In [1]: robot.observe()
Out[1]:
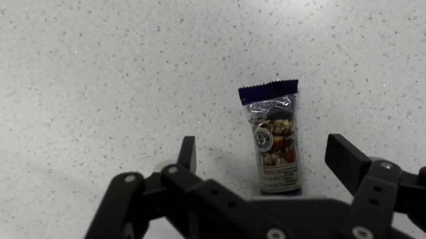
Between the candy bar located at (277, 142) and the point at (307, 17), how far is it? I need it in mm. 101
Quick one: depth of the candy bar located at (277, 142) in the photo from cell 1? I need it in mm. 194
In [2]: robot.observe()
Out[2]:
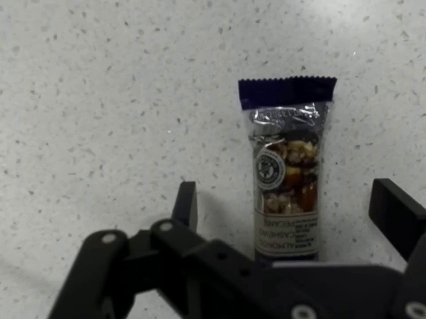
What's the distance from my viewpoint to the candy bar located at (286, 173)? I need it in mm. 158
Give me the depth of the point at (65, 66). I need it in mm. 169
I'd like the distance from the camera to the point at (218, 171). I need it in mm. 178
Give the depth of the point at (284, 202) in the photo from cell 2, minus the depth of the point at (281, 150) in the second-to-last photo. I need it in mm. -34
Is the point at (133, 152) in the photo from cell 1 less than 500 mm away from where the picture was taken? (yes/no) Yes.
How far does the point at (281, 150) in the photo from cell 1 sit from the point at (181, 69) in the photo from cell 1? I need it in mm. 106
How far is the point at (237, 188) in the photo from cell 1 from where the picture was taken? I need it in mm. 225
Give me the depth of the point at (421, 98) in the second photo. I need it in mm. 163
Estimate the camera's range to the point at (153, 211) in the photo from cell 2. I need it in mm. 186
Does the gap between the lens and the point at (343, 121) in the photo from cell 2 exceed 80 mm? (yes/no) Yes.
